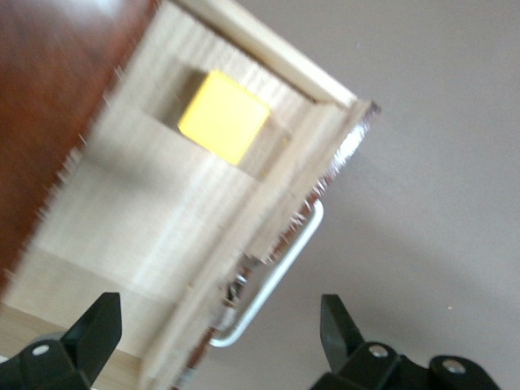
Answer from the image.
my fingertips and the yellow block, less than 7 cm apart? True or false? false
